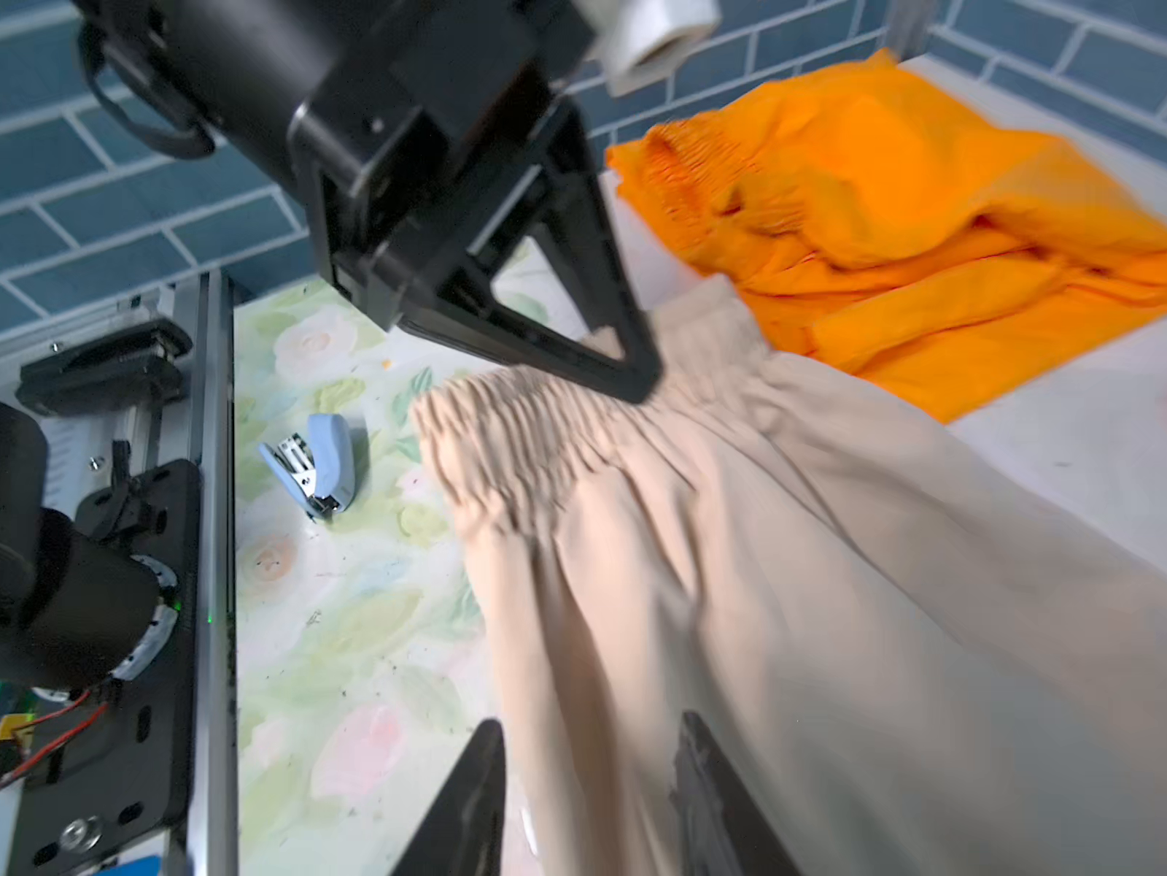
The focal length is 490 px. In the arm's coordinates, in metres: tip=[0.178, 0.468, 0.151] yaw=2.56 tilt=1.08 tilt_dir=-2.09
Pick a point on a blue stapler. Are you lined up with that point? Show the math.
Blue stapler: at (316, 472)
Spot straight below the gripper: (613, 781)
Offset right in the picture ~ -0.164 m
Offset up in the picture ~ 0.144 m
Picture right, in the arm's axes = (cos(yaw), sin(yaw)) = (cos(2.56), sin(2.56)) = (-0.836, 0.549)
Picture up, in the arm's axes = (-sin(yaw), cos(yaw)) = (-0.549, -0.836)
Move = offset right * picture right + offset up * picture up = -0.164 * (-0.836, 0.549) + 0.144 * (-0.549, -0.836) = (0.058, -0.210) m
Goal = tip + move = (0.178, 0.468) + (0.058, -0.210) = (0.236, 0.258) m
Length of the move = sqrt(0.058**2 + (-0.210)**2) = 0.218 m
Lined up (within 0.02 m)? 0.218 >= 0.02, so no
